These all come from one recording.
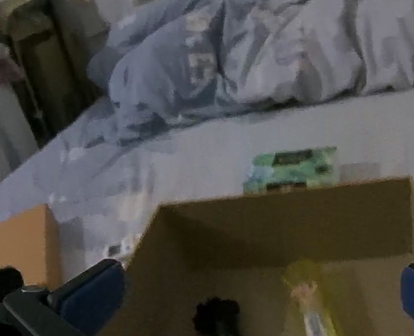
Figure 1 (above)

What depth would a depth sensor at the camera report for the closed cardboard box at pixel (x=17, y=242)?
68.0 cm, roughly.
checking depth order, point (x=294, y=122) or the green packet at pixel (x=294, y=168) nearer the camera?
The green packet at pixel (x=294, y=168) is closer.
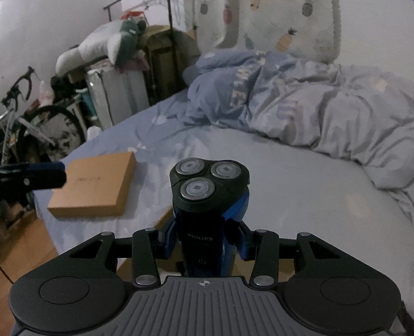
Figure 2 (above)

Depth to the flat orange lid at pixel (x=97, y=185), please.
58.0 cm or so.
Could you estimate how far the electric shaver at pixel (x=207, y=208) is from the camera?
Around 10.2 cm.
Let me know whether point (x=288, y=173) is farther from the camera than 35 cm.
yes
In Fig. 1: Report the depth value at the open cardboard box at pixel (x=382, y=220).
44.1 cm, roughly.
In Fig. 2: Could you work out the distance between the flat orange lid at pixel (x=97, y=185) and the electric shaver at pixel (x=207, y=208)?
Straight line: 59.6 cm.
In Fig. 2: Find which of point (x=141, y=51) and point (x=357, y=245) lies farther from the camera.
Point (x=141, y=51) is further.
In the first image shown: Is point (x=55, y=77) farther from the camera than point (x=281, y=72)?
yes
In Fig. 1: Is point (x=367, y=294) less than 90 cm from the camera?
yes
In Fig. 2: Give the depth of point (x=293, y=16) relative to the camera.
82.7 cm or so.
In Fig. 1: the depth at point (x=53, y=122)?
Roughly 167.8 cm.
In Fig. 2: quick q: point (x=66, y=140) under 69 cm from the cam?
no
